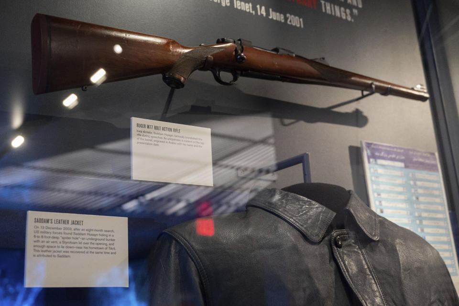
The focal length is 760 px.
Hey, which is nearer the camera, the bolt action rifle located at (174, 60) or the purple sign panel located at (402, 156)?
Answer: the bolt action rifle
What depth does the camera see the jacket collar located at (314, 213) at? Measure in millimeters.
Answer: 1473 mm
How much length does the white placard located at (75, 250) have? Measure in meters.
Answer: 0.201 m
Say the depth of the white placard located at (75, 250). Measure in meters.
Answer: 1.495 m
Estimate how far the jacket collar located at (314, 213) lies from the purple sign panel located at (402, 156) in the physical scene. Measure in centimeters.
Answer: 78.2 cm
